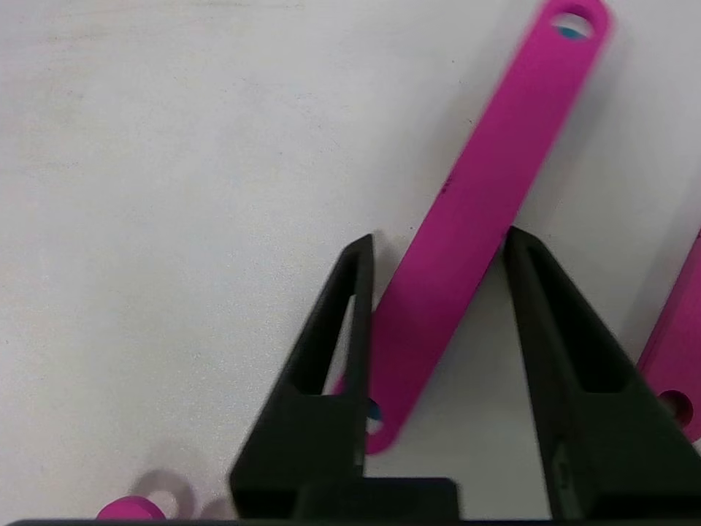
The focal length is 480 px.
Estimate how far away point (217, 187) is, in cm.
13.6
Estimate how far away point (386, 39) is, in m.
0.137
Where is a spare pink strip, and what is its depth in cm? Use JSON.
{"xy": [472, 219], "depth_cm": 11.6}
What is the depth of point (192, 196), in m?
0.137
